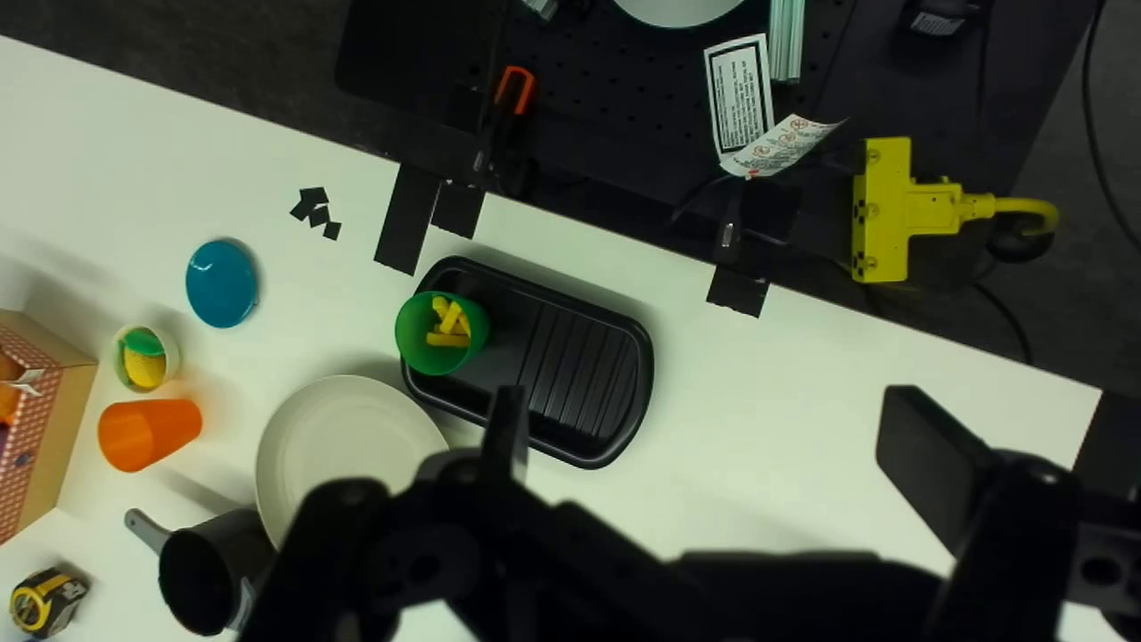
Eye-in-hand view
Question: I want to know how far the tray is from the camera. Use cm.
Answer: ~63.7 cm

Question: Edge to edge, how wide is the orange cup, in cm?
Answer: ~6.9 cm

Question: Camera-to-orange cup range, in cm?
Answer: ~70.1 cm

